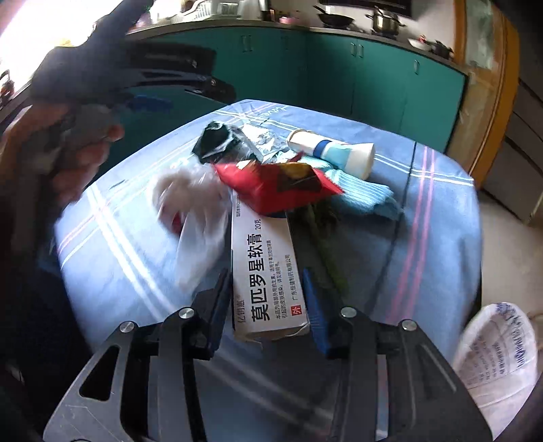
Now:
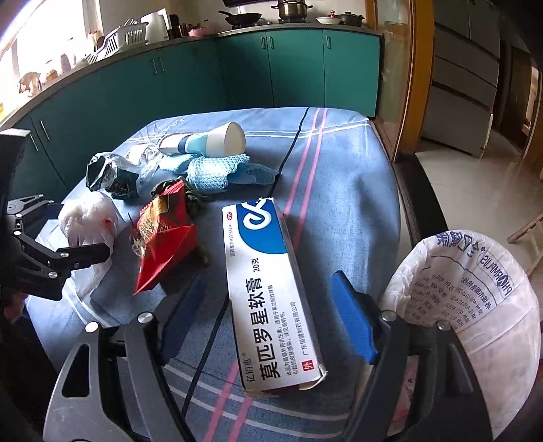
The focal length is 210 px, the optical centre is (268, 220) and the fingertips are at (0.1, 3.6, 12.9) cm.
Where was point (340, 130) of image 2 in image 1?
[449, 182]
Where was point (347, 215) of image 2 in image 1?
[452, 273]
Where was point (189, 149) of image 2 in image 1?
[326, 156]
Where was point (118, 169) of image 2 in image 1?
[248, 151]
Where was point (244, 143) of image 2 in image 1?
[371, 166]
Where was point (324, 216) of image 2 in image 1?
[436, 269]
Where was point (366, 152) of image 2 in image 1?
[468, 214]
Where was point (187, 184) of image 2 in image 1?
[330, 198]
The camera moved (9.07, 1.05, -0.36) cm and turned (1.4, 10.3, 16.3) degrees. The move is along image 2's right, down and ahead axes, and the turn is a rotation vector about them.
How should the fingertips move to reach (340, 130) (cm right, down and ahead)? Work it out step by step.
Same point in image 1: (449, 182)
Lens distortion: too large to triangulate
Depth ≈ 25.3 cm
Right of the camera ≈ 9.7 cm
Down from the camera ≈ -12.2 cm
From the fingertips = (right, down, depth) − fingertips = (9.7, -12.2, 25.3) − (0.1, 3.6, 12.9) = (9.6, -15.8, 12.4) cm
Would closing now pinch that exact spot? no
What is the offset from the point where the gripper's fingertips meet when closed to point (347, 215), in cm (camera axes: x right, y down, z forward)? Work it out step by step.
Same point in image 1: (452, 273)
Lens distortion: too large to triangulate
Depth ≈ 17.2 cm
Right of the camera ≈ 6.8 cm
Down from the camera ≈ -0.4 cm
From the fingertips = (right, down, depth) − fingertips = (6.8, -0.4, 17.2) − (0.1, 3.6, 12.9) = (6.7, -4.0, 4.3) cm
Would closing now pinch that exact spot? no
